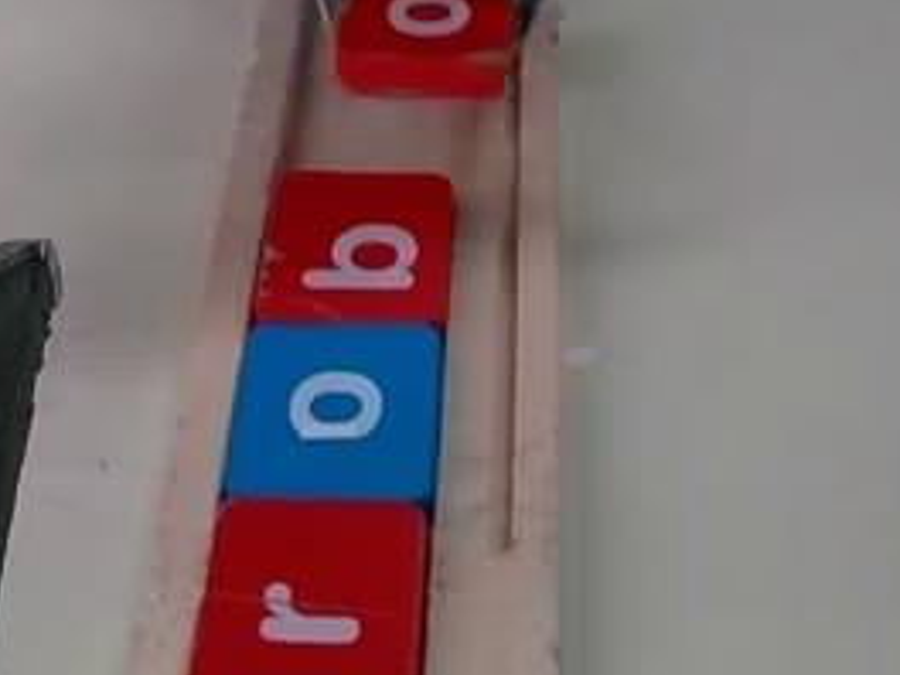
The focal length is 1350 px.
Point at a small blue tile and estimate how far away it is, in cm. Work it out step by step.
Pixel: (339, 403)
Opposite edges: (235, 409), (436, 417)
Span in pixels = √((436 − 235)² + (417 − 409)²) = 201 px
Real span ≈ 3.1 cm
Distance = focal length × real span / span in pixels = 1350 × 3.1 / 201 = 20.8 cm
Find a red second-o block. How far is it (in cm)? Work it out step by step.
Pixel: (431, 22)
Opposite edges: (339, 27), (513, 27)
Span in pixels = 513 − 339 = 174 px
Real span ≈ 3.0 cm
Distance = focal length × real span / span in pixels = 1350 × 3.0 / 174 = 23.3 cm
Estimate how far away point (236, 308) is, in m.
0.219
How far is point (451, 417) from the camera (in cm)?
20.4
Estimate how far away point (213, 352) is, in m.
0.214
